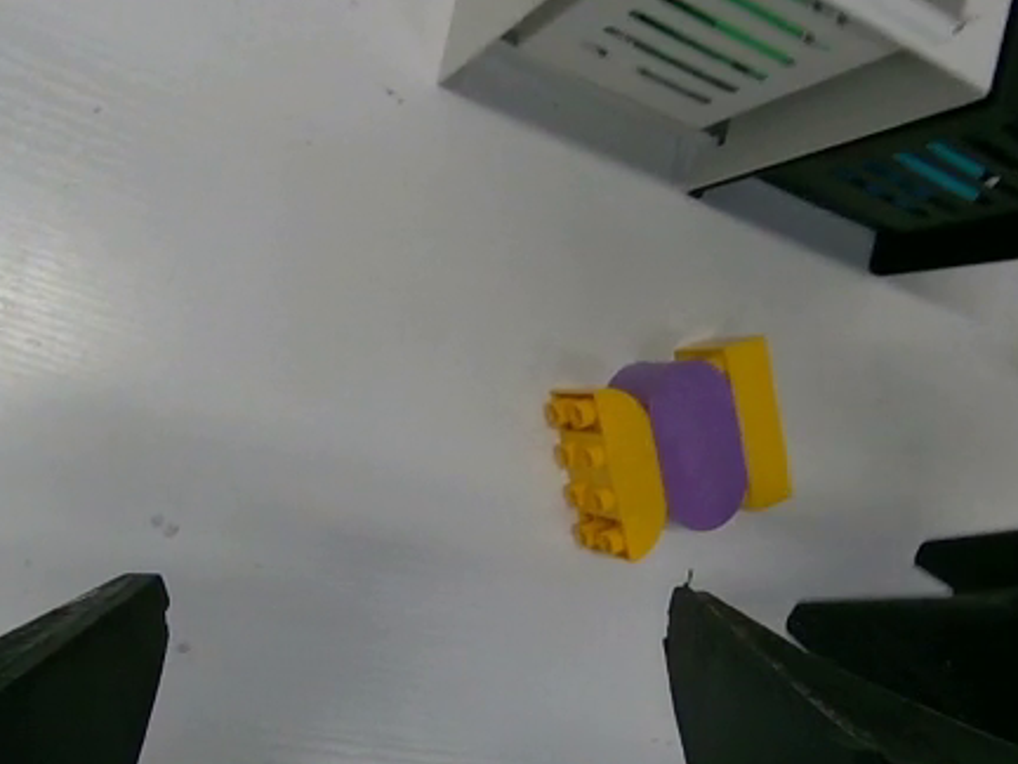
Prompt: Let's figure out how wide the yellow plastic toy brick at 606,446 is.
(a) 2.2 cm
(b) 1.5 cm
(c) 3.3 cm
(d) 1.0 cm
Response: (c) 3.3 cm

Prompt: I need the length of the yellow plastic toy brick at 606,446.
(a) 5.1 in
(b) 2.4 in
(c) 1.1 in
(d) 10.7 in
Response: (b) 2.4 in

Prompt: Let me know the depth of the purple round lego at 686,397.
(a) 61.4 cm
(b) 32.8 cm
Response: (b) 32.8 cm

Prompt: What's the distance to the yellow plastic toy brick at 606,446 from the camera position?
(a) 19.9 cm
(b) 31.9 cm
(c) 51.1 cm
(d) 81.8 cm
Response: (b) 31.9 cm

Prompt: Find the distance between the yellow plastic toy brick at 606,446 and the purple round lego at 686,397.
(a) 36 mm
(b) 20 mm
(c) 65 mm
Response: (a) 36 mm

